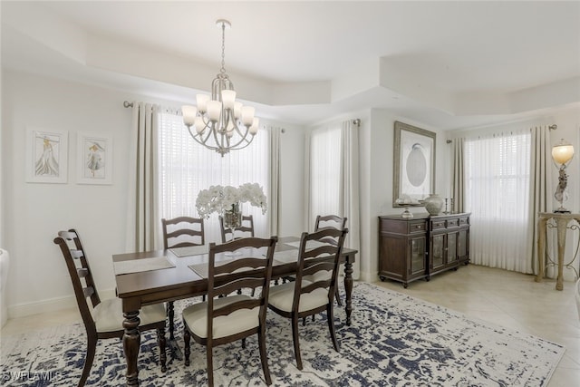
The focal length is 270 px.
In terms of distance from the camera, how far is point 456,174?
5387 millimetres

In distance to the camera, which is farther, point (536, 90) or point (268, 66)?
point (536, 90)

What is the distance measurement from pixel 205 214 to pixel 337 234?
3.80 ft

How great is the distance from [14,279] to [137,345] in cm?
237

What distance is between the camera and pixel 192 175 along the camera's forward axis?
12.9 feet

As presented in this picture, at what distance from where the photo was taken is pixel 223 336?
1775mm

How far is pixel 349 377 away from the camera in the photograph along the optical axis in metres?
1.95

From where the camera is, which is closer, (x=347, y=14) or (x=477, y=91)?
(x=347, y=14)

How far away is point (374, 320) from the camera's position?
283 cm

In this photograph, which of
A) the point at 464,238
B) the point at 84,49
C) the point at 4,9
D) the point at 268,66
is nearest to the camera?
the point at 4,9

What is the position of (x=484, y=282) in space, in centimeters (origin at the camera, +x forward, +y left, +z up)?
(415, -294, -134)

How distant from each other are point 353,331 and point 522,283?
325cm

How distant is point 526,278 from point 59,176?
662 cm

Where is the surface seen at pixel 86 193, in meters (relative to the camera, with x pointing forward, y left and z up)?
(3.26, 2.42, 0.00)

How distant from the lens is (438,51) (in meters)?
3.12

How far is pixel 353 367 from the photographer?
81.4 inches

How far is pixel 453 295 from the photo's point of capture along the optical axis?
11.8 ft

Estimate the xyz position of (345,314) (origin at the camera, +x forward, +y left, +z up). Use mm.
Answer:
(2891, -587, -1270)

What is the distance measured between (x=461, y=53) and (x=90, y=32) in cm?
403

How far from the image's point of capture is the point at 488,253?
5008 mm

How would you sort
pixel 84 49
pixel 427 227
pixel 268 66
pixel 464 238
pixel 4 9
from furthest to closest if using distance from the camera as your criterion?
1. pixel 464 238
2. pixel 427 227
3. pixel 268 66
4. pixel 84 49
5. pixel 4 9

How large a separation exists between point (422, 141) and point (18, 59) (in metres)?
5.52

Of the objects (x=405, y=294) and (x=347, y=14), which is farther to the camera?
(x=405, y=294)
